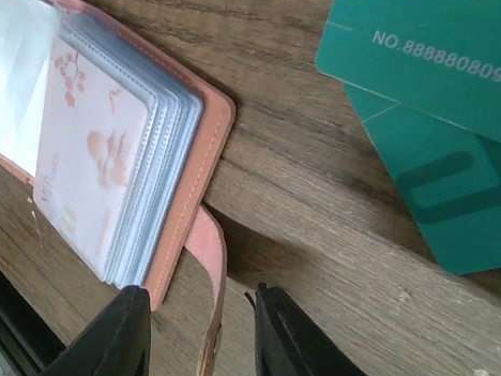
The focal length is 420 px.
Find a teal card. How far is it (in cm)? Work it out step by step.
Location: (470, 189)
Edges: (420, 230), (460, 128)
Apparent span = √((460 - 420)² + (230 - 128)²) = 110 px
Actual span ≈ 2.6 cm
Distance = focal length · actual span / apparent span = 420 · 2.6 / 110 = 9.9 cm
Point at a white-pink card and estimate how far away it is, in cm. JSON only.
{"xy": [94, 121], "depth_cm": 15.4}
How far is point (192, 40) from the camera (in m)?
0.13
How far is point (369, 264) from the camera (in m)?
0.11
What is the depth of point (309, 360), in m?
0.06
